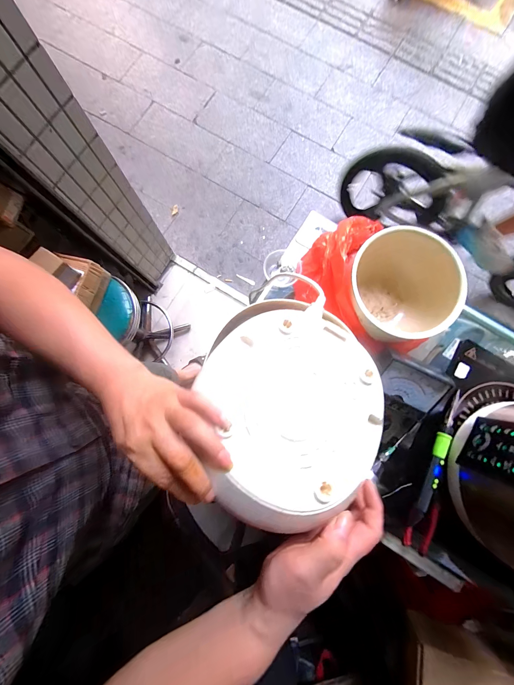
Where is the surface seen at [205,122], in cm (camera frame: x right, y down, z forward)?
(-35.1, -149.1, 172.5)

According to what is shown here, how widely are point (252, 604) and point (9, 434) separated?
0.30m

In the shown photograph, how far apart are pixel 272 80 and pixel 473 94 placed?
135.1 centimetres

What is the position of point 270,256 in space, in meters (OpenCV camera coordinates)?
(0.028, -0.180, 0.531)

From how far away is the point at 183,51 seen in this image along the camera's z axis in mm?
1884

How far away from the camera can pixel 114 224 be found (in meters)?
0.97

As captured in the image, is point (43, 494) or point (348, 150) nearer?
point (43, 494)

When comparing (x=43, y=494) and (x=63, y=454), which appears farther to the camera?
(x=63, y=454)

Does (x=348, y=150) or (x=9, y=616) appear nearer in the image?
(x=9, y=616)

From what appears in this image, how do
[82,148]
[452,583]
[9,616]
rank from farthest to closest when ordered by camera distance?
[82,148] > [452,583] > [9,616]

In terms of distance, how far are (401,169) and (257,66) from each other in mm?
1480

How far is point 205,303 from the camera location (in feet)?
4.73

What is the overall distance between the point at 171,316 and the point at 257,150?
1.24 meters

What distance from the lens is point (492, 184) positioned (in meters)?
1.08

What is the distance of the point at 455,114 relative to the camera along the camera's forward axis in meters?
1.79

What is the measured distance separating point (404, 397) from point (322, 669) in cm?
91.3

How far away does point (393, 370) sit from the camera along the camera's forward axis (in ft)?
1.40

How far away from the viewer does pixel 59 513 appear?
0.931 ft

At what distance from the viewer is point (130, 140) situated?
176.7 cm

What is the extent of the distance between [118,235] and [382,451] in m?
1.14

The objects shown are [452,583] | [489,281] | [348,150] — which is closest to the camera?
[452,583]

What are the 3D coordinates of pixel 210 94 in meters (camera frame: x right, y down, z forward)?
(-0.328, -1.746, 1.794)

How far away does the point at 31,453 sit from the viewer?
272 millimetres
